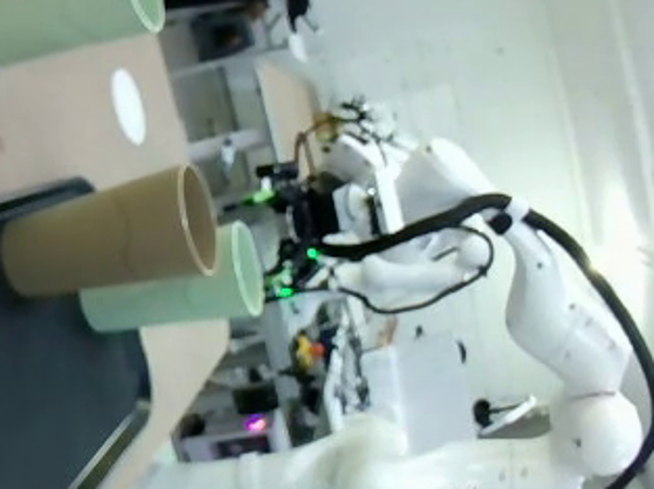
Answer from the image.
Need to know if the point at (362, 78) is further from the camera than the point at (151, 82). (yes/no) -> yes
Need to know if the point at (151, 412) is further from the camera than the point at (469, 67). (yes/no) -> no
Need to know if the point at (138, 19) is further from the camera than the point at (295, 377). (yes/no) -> no
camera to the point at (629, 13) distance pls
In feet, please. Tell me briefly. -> The point at (629, 13) sits 12.5 feet from the camera.
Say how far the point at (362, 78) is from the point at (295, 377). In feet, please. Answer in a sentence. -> The segment joining the point at (362, 78) and the point at (295, 377) has a length of 9.9 feet.
